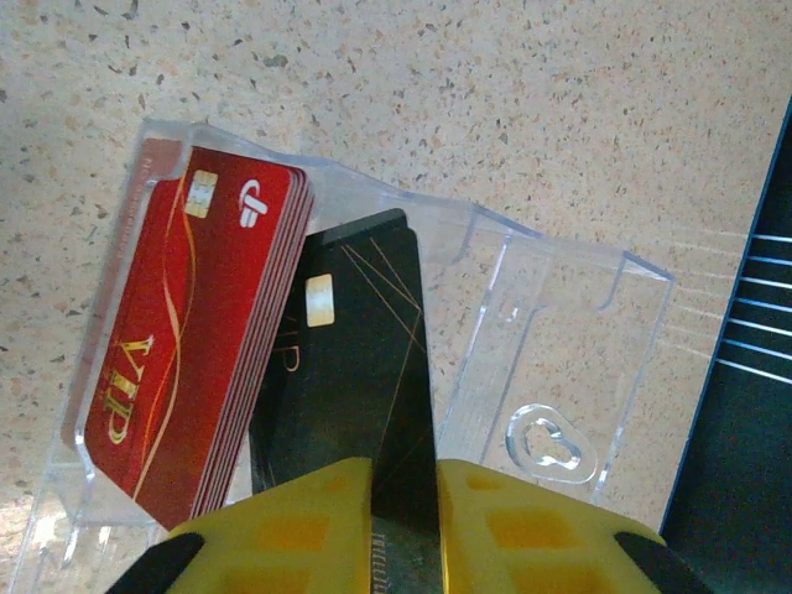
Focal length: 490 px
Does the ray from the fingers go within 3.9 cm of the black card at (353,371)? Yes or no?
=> yes
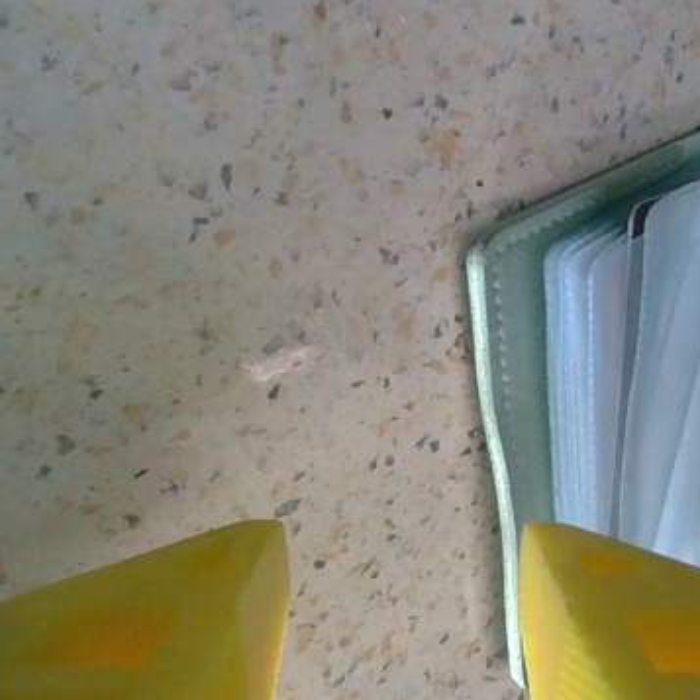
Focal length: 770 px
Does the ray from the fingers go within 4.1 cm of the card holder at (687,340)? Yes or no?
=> no
